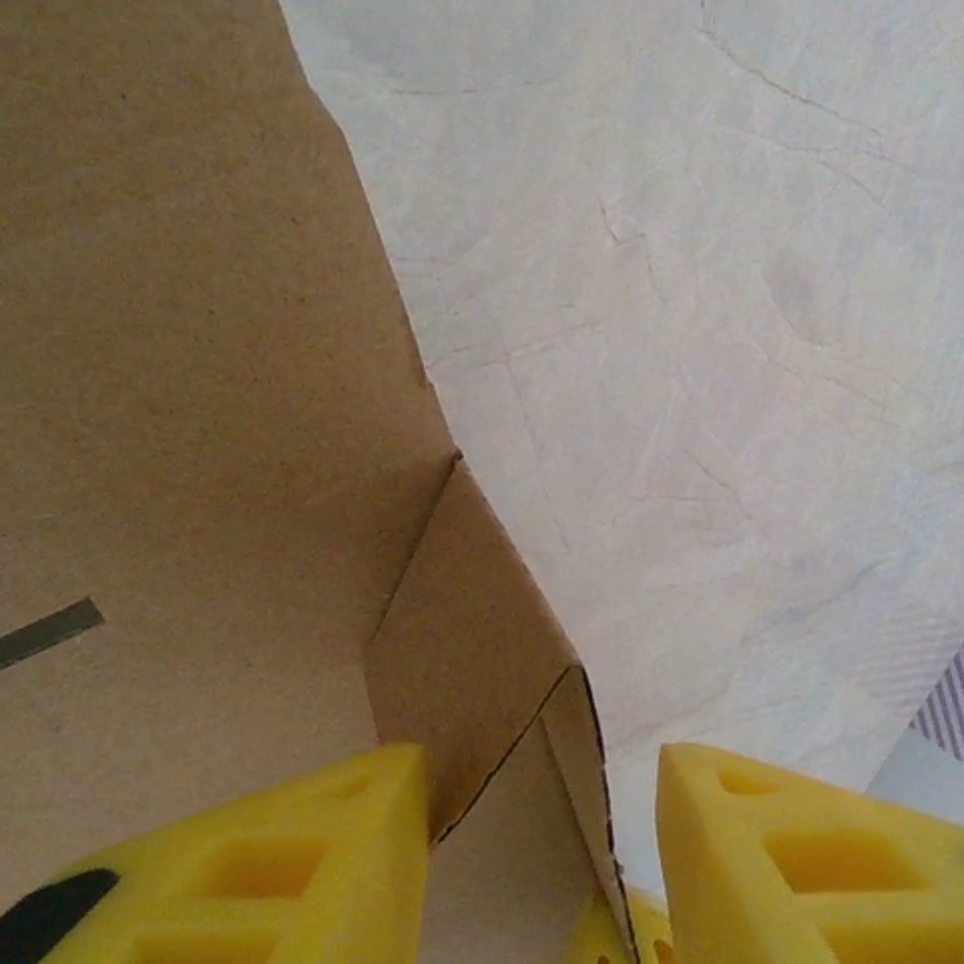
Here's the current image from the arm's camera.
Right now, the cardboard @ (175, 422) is 0.068 m from the gripper tips.
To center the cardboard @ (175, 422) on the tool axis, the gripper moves 0.050 m left and 0.033 m up.
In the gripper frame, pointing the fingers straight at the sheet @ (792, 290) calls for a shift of 0.065 m right and 0.029 m up.
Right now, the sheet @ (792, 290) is 0.151 m from the gripper tips.
